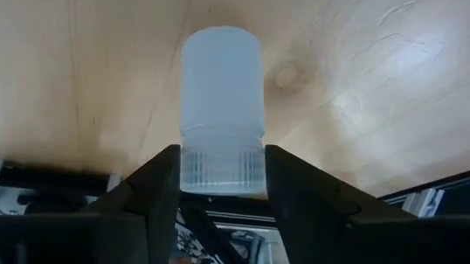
Work out how far the white translucent bottle is from the camera's viewpoint. [inches] No need to be exact. Write numbers in words.
four inches
Does the white translucent bottle measure less than 0.7 inches from side to side?
no
